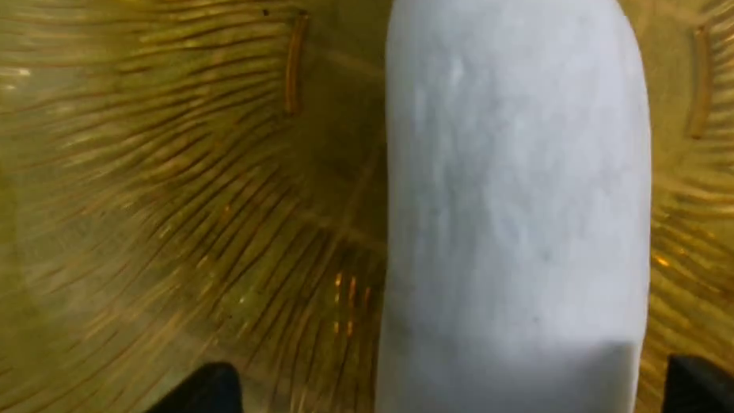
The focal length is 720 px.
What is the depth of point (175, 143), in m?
0.181
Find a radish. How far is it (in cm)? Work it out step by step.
Location: (513, 196)
Edges: (389, 209), (650, 217)
Apparent size = √((650 - 389)² + (217 - 209)²) = 261 px
Actual size ≈ 4.8 cm
Depth = focal length × actual size / apparent size = 720 × 4.8 / 261 = 13.2 cm
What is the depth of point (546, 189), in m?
0.124
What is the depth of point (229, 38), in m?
0.183
